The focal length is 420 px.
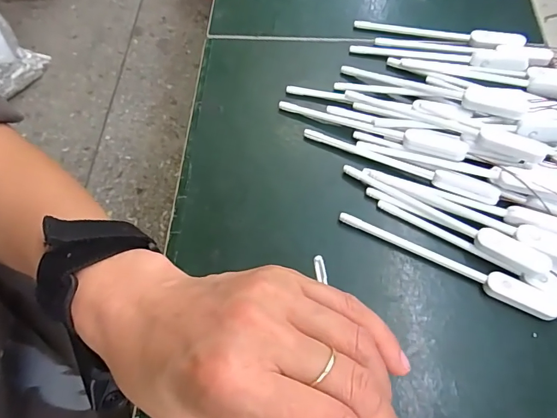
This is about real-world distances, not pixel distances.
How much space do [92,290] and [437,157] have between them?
23.7cm

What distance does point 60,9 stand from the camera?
148.1 centimetres

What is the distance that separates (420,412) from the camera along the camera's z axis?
23.0 centimetres

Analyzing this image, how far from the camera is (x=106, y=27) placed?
4.737 ft

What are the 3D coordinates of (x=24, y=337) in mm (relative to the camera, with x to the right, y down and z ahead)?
(-198, 100, 329)

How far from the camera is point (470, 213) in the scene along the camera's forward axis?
277mm

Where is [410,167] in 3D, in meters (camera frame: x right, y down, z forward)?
(0.096, -0.030, 0.300)

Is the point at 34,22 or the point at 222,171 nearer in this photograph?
the point at 222,171

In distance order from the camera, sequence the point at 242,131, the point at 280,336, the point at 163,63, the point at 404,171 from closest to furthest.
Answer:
the point at 280,336
the point at 404,171
the point at 242,131
the point at 163,63

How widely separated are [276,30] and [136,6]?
1.301 meters

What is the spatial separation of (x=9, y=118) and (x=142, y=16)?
4.382 feet

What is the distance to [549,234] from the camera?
0.837ft

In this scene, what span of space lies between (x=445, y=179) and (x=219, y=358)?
0.216 meters

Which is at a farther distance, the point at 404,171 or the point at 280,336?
the point at 404,171

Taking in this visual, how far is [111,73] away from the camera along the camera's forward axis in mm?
1362

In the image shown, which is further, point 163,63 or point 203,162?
point 163,63

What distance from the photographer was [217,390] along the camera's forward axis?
0.138m

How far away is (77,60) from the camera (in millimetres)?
1387

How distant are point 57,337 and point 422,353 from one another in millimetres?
284

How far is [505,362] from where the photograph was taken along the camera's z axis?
0.787 ft

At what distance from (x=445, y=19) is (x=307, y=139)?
17.7cm

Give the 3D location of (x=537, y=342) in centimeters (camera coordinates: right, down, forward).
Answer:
(15.8, 8.2, 24.5)

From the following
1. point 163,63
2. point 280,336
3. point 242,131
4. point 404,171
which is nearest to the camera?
point 280,336
